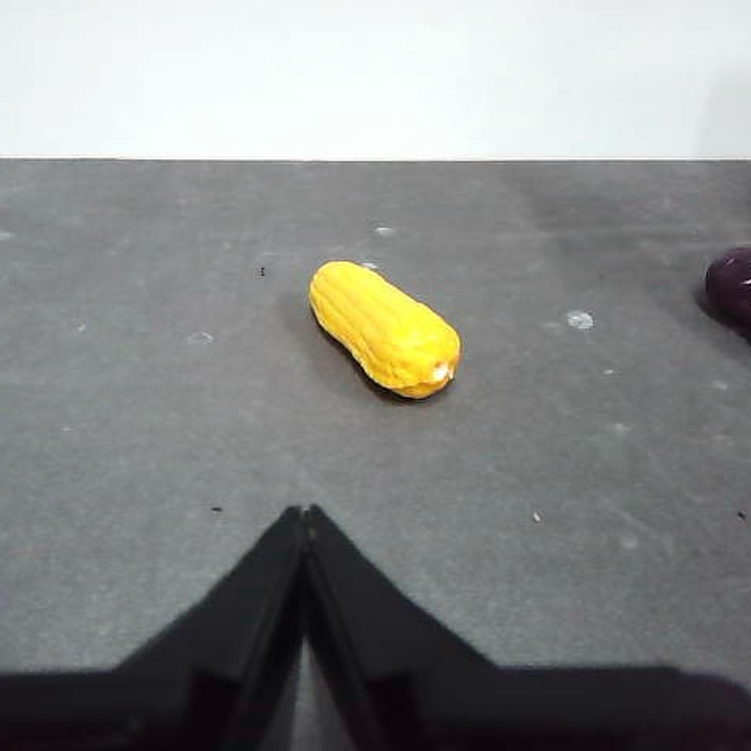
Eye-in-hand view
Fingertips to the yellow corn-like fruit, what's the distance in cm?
About 24.8 centimeters.
